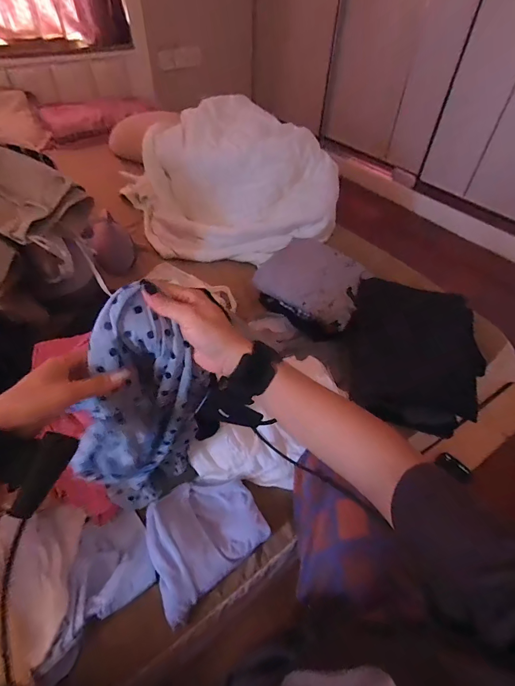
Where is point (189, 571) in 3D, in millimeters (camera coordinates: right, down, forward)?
(-97, 327, 505)

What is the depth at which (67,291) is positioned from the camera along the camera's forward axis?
31.85 inches

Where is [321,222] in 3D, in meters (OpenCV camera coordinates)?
(0.191, -0.358, 1.053)

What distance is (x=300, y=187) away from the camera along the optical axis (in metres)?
1.029

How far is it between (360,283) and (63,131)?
5.371ft

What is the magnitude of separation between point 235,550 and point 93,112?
1886mm

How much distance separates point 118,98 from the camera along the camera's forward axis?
1891 mm

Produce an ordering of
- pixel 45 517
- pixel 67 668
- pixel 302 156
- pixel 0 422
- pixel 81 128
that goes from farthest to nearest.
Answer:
pixel 81 128, pixel 302 156, pixel 45 517, pixel 67 668, pixel 0 422

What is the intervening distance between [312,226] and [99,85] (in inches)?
62.58

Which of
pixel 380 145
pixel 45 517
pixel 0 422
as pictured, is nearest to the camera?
pixel 0 422

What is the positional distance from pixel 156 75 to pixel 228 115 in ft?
4.491

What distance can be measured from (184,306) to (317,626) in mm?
384

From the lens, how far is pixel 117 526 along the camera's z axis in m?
0.569

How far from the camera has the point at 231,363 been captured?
33.9cm

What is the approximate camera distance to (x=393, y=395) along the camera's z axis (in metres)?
0.726

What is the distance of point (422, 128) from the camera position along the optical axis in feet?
5.155

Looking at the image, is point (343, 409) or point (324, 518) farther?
point (324, 518)

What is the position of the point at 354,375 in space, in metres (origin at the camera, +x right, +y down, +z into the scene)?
(0.212, 0.072, 0.772)

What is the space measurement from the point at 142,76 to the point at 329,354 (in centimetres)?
195.5

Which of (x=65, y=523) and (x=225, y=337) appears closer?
(x=225, y=337)

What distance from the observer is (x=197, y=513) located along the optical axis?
56.7 cm

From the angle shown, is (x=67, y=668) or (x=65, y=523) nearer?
(x=67, y=668)

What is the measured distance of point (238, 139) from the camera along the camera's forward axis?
1.013 meters
